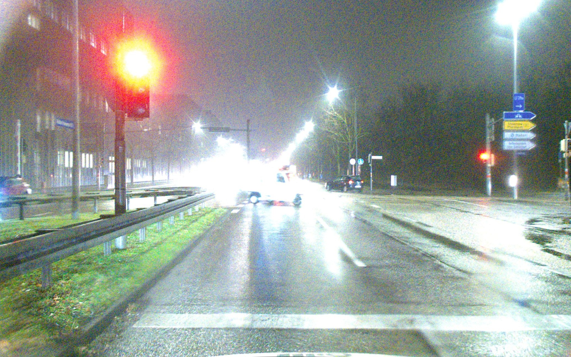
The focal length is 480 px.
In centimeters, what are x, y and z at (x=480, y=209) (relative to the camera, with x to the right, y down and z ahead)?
(812, 137, 2048)

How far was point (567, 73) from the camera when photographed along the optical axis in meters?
54.2

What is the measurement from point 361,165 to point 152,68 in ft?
149

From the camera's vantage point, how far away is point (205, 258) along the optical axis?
351 inches

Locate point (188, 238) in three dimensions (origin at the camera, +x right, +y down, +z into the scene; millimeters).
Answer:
(-2150, 1265, 10194)

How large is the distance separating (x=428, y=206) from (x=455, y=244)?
37.1ft

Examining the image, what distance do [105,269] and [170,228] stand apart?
4738 mm

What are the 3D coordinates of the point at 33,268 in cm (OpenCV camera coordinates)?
(-231, 79, 431)

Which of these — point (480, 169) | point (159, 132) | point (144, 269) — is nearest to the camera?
point (144, 269)

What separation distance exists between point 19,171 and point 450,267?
37152 mm

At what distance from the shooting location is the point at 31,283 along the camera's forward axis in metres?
5.68

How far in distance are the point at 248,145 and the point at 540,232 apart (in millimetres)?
33963

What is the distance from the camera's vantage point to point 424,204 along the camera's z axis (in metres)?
22.8

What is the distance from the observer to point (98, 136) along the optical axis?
44.9m

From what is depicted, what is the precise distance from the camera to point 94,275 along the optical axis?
5.97 meters

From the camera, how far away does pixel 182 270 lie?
7.72m

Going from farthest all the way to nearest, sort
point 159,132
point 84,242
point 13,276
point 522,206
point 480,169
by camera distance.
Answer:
point 480,169
point 159,132
point 522,206
point 84,242
point 13,276

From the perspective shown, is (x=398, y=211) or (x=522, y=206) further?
(x=522, y=206)

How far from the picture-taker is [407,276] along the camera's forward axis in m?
7.53

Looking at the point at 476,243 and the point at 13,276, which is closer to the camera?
the point at 13,276

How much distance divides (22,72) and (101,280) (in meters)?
46.2

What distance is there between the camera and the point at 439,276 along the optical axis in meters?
7.50

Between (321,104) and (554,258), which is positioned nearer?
(554,258)
